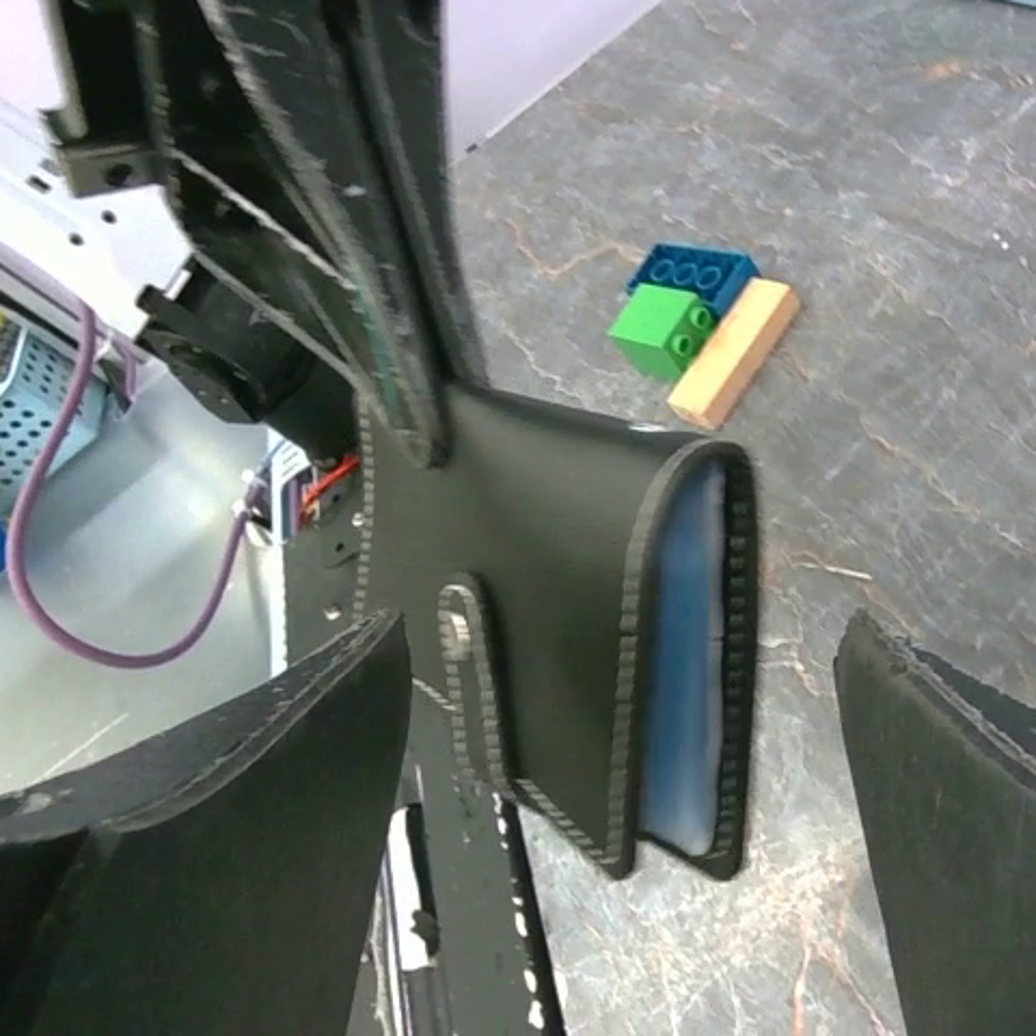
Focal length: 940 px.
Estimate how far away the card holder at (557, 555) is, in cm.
16.7
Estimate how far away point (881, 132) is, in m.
0.471
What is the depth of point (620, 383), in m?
0.481
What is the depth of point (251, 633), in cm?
54.0
